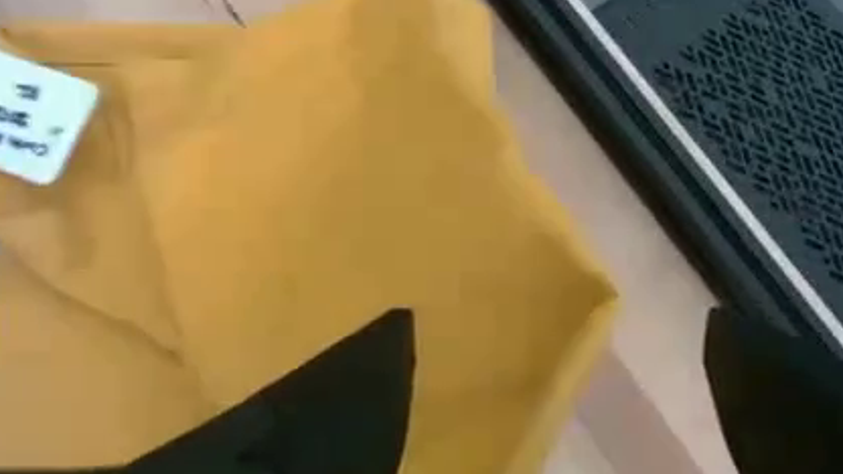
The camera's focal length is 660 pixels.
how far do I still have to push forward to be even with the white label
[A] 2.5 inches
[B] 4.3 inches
[B]
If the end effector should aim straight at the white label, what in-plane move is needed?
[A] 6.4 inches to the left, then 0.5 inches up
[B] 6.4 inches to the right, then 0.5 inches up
[A]
